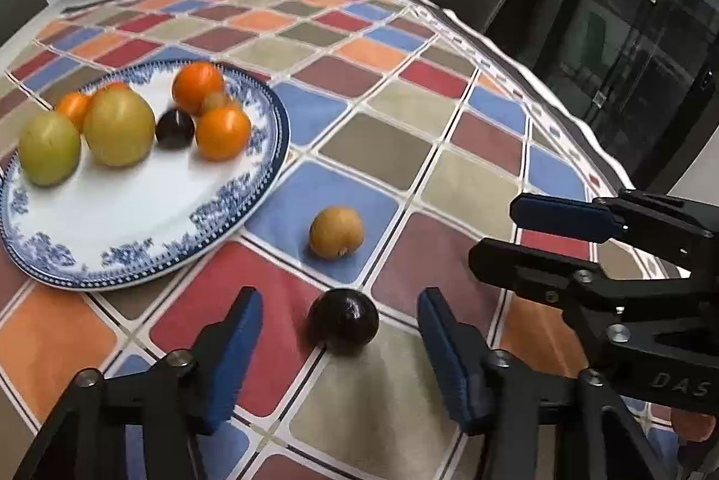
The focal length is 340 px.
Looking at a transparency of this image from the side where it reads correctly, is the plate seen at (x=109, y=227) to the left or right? Left.
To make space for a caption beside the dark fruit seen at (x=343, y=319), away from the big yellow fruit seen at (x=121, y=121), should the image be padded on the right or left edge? Right.
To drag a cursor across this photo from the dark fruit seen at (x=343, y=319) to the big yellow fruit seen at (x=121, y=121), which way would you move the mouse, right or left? Left.
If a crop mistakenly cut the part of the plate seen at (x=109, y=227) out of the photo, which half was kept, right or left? Right.
